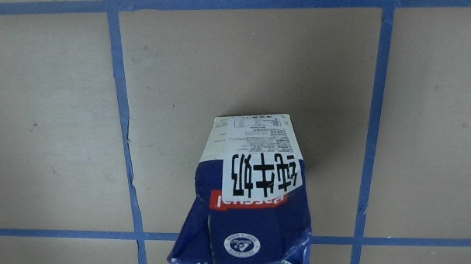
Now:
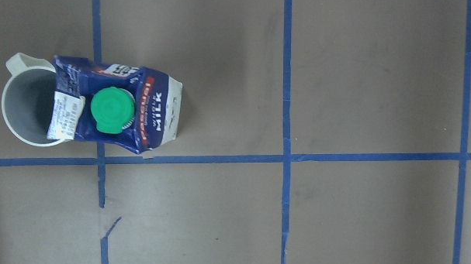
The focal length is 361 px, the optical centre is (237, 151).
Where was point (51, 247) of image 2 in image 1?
out of view
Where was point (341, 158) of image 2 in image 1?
[194, 4]
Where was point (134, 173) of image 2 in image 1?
out of view
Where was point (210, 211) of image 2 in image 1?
[18, 87]
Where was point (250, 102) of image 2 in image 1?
out of view
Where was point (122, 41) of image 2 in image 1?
out of view
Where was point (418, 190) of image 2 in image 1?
[315, 57]
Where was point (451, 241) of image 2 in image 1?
[363, 134]
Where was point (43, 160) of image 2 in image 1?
out of view
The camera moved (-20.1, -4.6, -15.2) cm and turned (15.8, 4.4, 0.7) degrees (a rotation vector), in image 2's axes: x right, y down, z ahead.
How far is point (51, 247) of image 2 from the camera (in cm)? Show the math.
Same point in image 1: out of view, so can't triangulate
Depth ≈ 48.5 cm
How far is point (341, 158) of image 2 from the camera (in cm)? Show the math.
Same point in image 1: (194, 4)
Lens distortion: small
With the camera's turn undone = (194, 4) rotated by (-15.8, -4.4, -0.7) degrees = (168, 110)
Parallax in x = 168 − 341 = -173 px
Pixels from centre = 168 − 237 = -69 px
Depth = (focal length × move right − pixels from centre × move ahead) / parallax = (361 × (-20.1) − (-69) × (-15.2)) / (-173) = (-7256.1 − 1048.8) / (-173) = -8304.9 / (-173) = 48.0 cm
